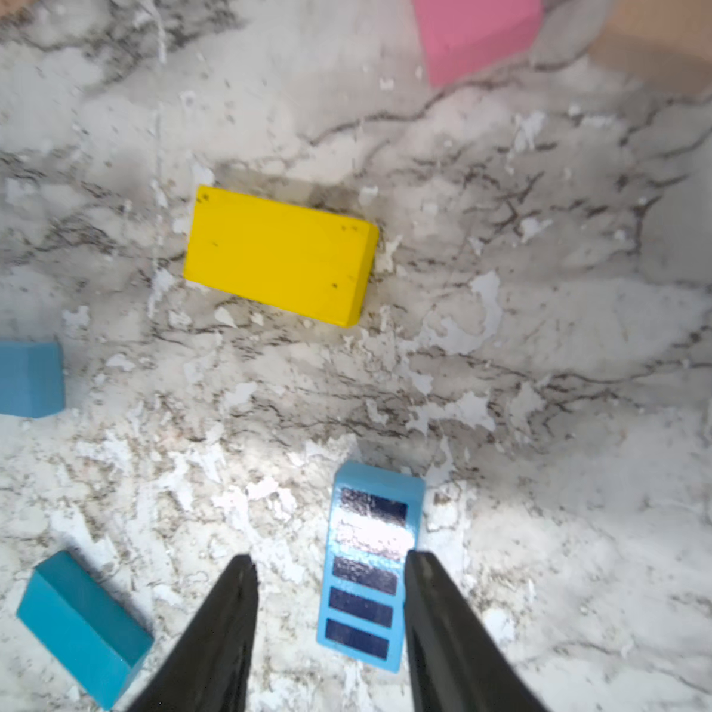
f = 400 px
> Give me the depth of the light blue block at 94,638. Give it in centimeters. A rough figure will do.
17
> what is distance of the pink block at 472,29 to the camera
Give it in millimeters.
104
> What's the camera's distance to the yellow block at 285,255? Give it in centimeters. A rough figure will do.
13
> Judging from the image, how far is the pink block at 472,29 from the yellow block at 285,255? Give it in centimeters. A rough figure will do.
7
